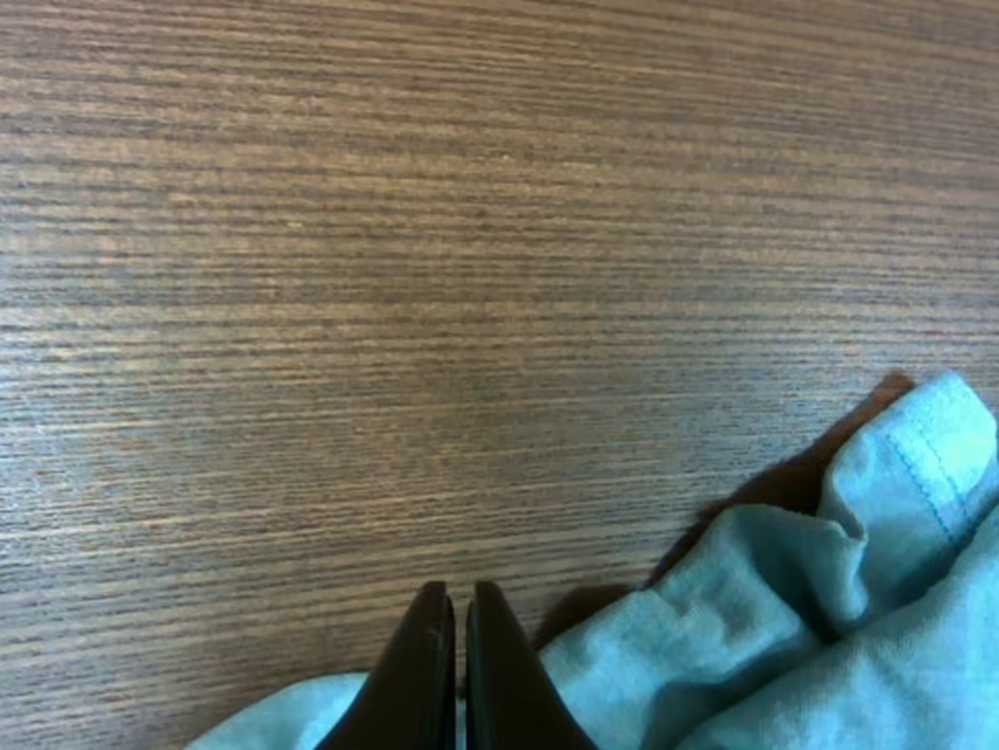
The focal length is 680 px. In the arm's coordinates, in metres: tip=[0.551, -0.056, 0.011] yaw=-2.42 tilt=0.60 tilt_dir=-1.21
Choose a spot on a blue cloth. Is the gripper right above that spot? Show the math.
Blue cloth: at (904, 621)
Spot straight below the gripper: (435, 587)
Gap right in the picture ≈ 0.080 m
Gap up in the picture ≈ -0.006 m
Picture right, in the arm's axes = (cos(yaw), sin(yaw)) = (cos(-2.42), sin(-2.42)) = (-0.751, -0.661)
Picture up, in the arm's axes = (-sin(yaw), cos(yaw)) = (0.661, -0.751)
Move = gap right · picture right + gap up · picture up = 0.080 · (-0.751, -0.661) + (-0.006) · (0.661, -0.751) = (-0.064, -0.048) m
Goal = tip + move = (0.551, -0.056) + (-0.064, -0.048) = (0.487, -0.104) m
Distance to move = √((-0.064)² + (-0.048)²) = 0.080 m
Lined up (within 0.02 m)? 0.080 ≥ 0.02, so no
